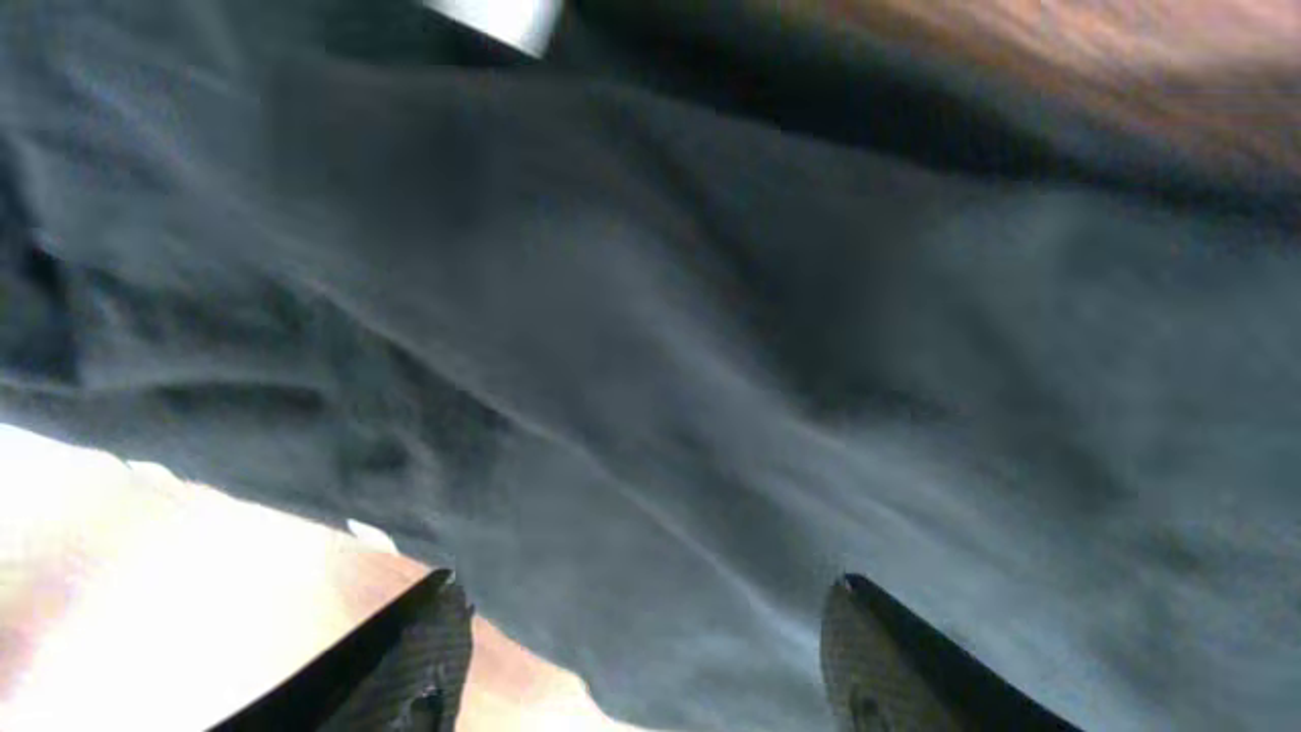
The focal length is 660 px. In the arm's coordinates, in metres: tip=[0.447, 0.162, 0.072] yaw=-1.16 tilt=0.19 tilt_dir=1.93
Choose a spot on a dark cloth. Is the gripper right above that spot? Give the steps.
Dark cloth: at (706, 318)
Where the gripper would land: (702, 392)
Offset right in the picture ≈ 0.001 m
Offset up in the picture ≈ 0.020 m
Picture right, in the arm's axes = (cos(yaw), sin(yaw)) = (cos(-1.16), sin(-1.16)) = (0.399, -0.917)
Picture up, in the arm's axes = (-sin(yaw), cos(yaw)) = (0.917, 0.399)
Move = offset right × picture right + offset up × picture up = 0.001 × (0.399, -0.917) + 0.020 × (0.917, 0.399) = (0.019, 0.007) m
Target = tip + move = (0.447, 0.162) + (0.019, 0.007) = (0.466, 0.169) m
Distance to move = √(0.019² + 0.007²) = 0.02025 m
Lined up (within 0.02 m)? 0.02025 ≥ 0.02, so no
